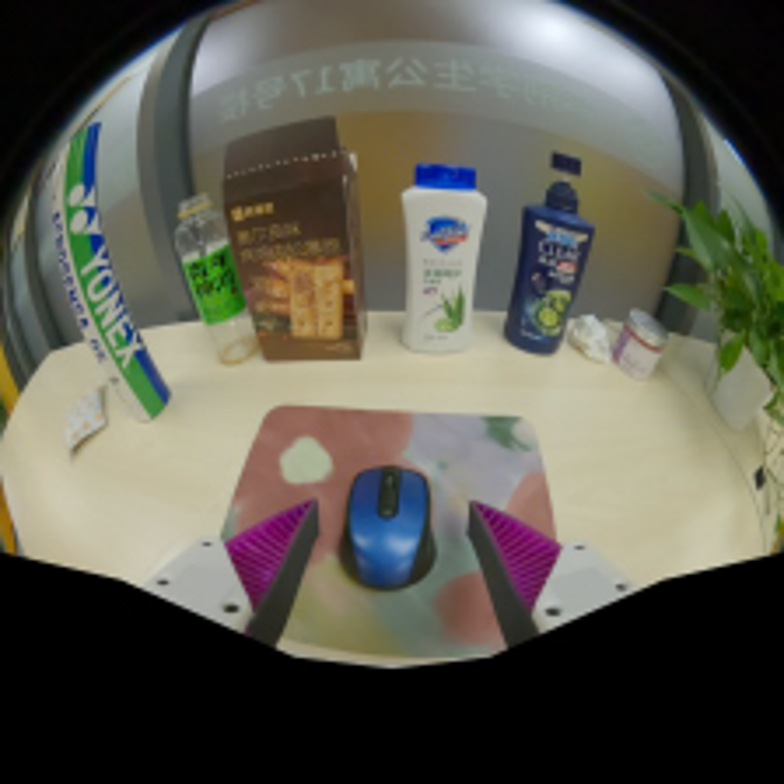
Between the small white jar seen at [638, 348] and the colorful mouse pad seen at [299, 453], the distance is 40 centimeters.
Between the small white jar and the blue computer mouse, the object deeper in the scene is the small white jar.
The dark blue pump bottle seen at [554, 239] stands 19 centimeters high.
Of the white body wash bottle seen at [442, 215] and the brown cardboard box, the brown cardboard box is taller.
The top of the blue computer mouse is 4 centimeters above the work surface.
